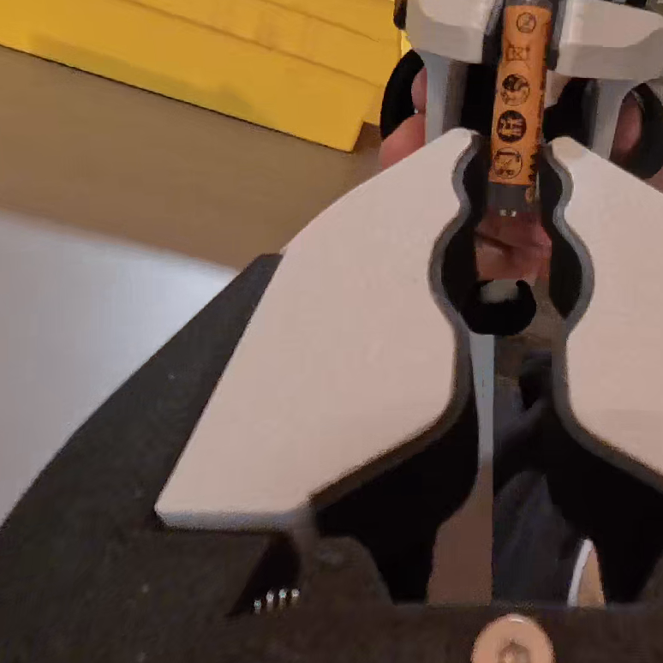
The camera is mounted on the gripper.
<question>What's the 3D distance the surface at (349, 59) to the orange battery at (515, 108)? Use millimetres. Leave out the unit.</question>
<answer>270</answer>
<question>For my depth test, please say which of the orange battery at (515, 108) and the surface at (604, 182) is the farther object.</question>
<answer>orange battery at (515, 108)</answer>
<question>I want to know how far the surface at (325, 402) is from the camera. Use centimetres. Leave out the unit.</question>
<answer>8.0</answer>
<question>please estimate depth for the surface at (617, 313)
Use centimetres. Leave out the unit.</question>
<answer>8.0</answer>
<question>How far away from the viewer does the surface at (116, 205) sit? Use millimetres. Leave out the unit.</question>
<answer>336</answer>
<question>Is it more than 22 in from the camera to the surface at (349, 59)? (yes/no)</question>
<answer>no</answer>
